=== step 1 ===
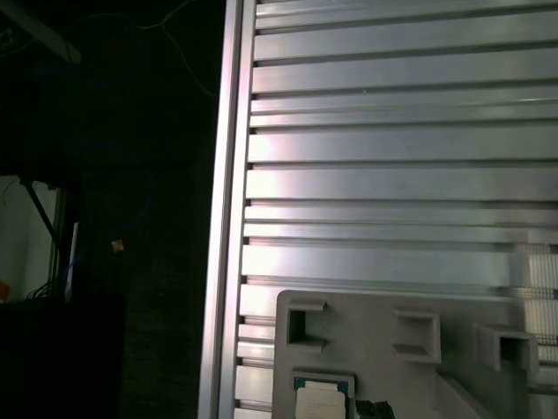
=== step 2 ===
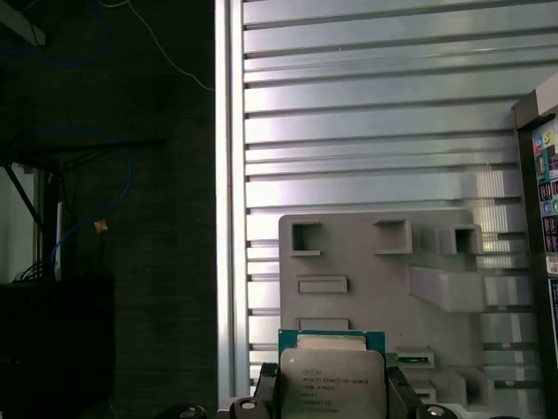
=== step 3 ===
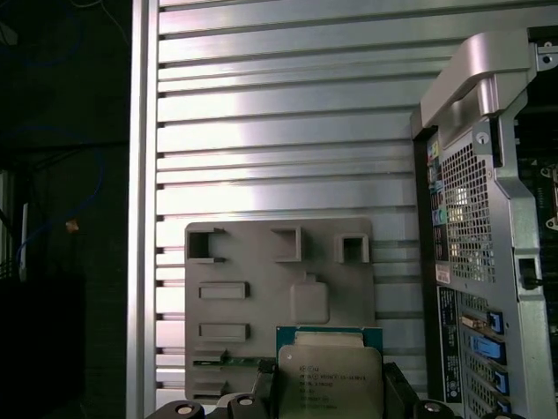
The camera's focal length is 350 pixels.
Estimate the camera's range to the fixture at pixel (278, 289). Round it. 0.40 meters.
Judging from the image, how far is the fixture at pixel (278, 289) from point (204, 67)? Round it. 0.29 meters.
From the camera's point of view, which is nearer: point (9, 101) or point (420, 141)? Point (420, 141).
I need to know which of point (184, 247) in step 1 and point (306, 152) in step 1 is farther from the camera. Point (184, 247) in step 1.
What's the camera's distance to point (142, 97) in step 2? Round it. 1.44 meters.
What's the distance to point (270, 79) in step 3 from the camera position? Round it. 0.43 meters.
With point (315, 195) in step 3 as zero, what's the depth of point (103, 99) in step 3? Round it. 1.03 meters.
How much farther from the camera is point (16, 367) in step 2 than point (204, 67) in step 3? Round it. 0.57 meters.
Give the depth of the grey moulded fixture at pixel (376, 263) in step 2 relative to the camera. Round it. 0.40 meters.
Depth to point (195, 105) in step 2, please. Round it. 1.41 meters.
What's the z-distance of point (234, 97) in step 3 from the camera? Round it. 0.43 meters.
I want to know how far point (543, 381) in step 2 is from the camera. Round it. 0.36 meters.
